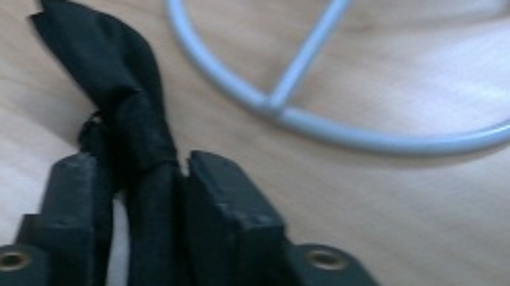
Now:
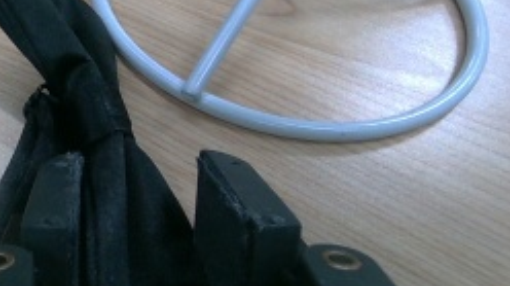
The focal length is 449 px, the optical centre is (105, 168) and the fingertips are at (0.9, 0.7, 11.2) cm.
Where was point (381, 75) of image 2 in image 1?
[463, 88]
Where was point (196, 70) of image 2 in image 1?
[278, 85]
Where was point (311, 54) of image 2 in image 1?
[391, 68]
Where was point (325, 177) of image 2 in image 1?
[409, 191]
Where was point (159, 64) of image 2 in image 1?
[240, 79]
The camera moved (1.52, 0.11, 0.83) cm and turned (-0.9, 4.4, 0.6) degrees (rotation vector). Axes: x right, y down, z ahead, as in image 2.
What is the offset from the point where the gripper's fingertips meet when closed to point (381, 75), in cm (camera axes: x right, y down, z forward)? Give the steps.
Same point in image 1: (463, 88)
Lens distortion: small
Without the rotation = (463, 88) rotated by (0.9, -4.4, -0.6) degrees = (410, 82)
Disparity in x = 410 − 381 = 29 px
Pixels from centre = 410 − 105 = 305 px
Depth = (focal length × move right − pixels from centre × move ahead) / disparity = (449 × 1.52 − 305 × 0.83) / 29 = (682.48 − 253.15) / 29 = 429.33 / 29 = 14.8 cm
Right of the camera = (x − centre x) × depth / focal length = (381 − 105) × 14.8 / 449 = 9.1 cm
Down from the camera = (y − centre y) × depth / focal length = (75 − 168) × 14.8 / 449 = -3.1 cm
Offset = (right, down, depth) − fingertips = (9.1, -3.1, 14.8) − (0.9, 0.7, 11.2) = (8.2, -3.8, 3.6) cm
If I closed now, would that point be between the fingertips? no
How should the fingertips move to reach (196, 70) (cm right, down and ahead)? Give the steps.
Same point in image 1: (278, 85)
Lens distortion: small
Without the rotation = (278, 85) rotated by (0.9, -4.4, -0.6) degrees = (239, 78)
Disparity in x = 239 − 196 = 43 px
Pixels from centre = 239 − 105 = 134 px
Depth = (focal length × move right − pixels from centre × move ahead) / disparity = (449 × 1.52 − 134 × 0.83) / 43 = (682.48 − 111.22) / 43 = 571.26 / 43 = 13.3 cm
Right of the camera = (x − centre x) × depth / focal length = (196 − 105) × 13.3 / 449 = 2.7 cm
Down from the camera = (y − centre y) × depth / focal length = (70 − 168) × 13.3 / 449 = -2.9 cm
Offset = (right, down, depth) − fingertips = (2.7, -2.9, 13.3) − (0.9, 0.7, 11.2) = (1.8, -3.6, 2.1) cm
If I closed now, would that point be between the fingertips? no
